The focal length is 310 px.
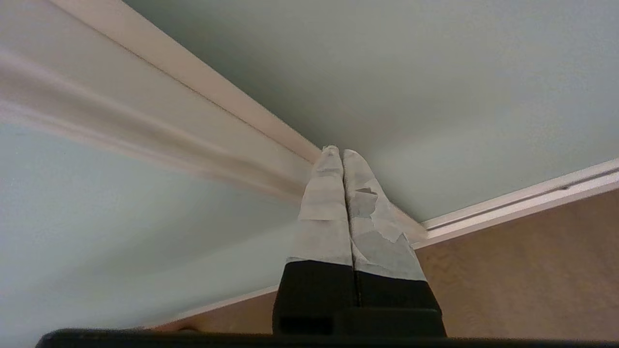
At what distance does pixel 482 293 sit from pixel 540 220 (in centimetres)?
23.3

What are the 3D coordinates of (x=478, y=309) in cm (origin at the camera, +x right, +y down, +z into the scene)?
(41.3, 33.5, 77.0)

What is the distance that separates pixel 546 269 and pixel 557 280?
0.031 metres

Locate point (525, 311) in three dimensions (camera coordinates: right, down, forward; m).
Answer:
(0.509, 0.324, 0.733)

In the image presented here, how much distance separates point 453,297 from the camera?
31.33 inches

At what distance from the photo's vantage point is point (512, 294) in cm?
75.2

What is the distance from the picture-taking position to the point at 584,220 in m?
0.742

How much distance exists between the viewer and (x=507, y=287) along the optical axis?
760mm

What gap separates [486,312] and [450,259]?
145 millimetres

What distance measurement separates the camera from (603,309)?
2.245ft

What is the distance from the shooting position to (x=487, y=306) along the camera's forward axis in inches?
30.07

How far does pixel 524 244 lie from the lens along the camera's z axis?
77.1cm

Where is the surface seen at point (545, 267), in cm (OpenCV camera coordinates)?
(56.2, 22.4, 74.4)

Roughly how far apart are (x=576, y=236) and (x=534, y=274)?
0.135 m

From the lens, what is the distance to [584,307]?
27.41 inches

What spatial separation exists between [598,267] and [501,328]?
258mm

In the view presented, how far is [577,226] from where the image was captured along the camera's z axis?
0.743 meters

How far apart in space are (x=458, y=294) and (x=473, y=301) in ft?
0.117
